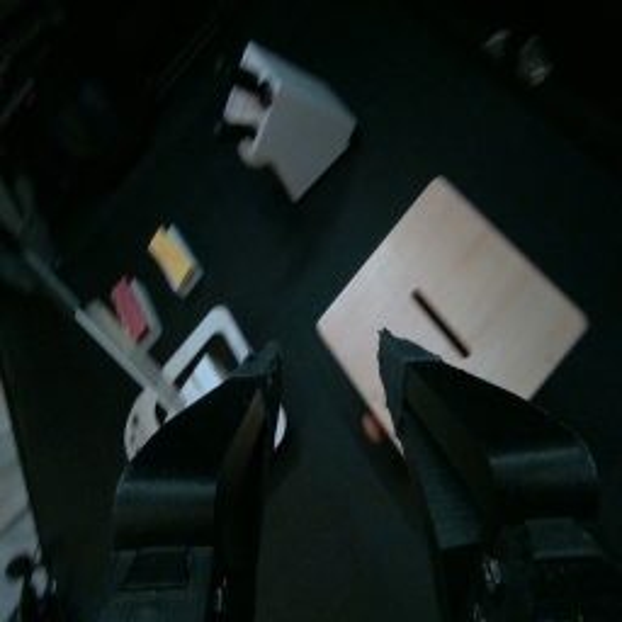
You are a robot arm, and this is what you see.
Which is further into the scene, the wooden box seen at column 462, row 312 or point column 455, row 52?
point column 455, row 52
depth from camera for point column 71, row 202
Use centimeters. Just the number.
61.3
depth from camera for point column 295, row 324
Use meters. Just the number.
0.434
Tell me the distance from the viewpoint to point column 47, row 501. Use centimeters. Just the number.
47.8
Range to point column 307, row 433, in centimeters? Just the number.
39.9
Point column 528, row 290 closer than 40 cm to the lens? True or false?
True
